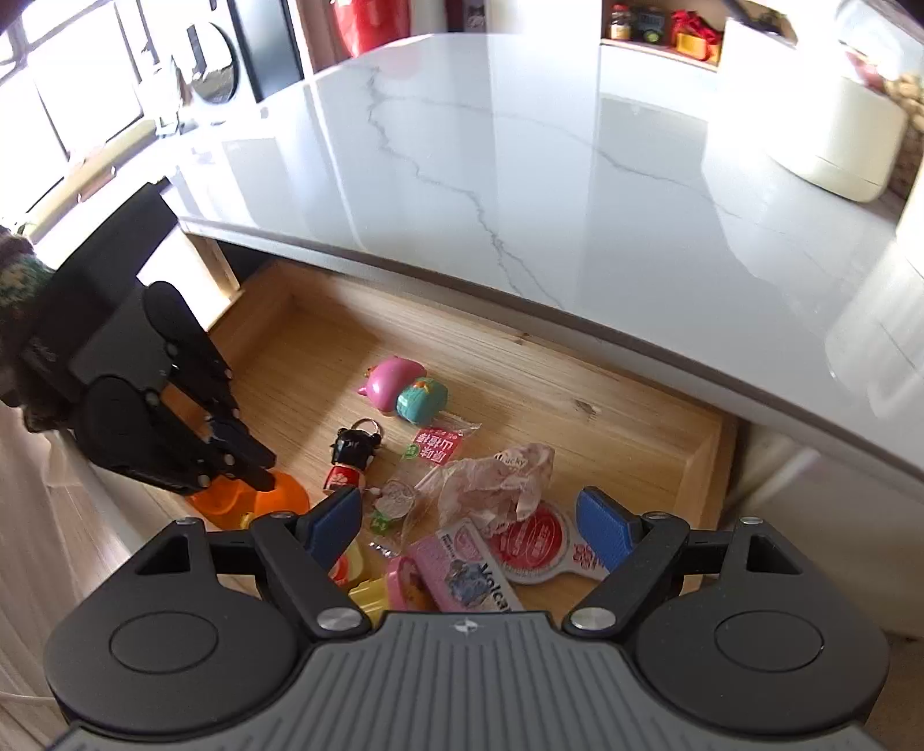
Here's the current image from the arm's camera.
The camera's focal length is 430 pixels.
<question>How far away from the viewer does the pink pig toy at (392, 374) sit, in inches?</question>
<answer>13.0 in</answer>
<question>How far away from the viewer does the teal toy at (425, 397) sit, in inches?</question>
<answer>12.6 in</answer>
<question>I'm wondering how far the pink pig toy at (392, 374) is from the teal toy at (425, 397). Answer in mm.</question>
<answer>34 mm</answer>
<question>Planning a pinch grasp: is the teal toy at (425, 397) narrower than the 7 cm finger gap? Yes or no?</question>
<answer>yes</answer>
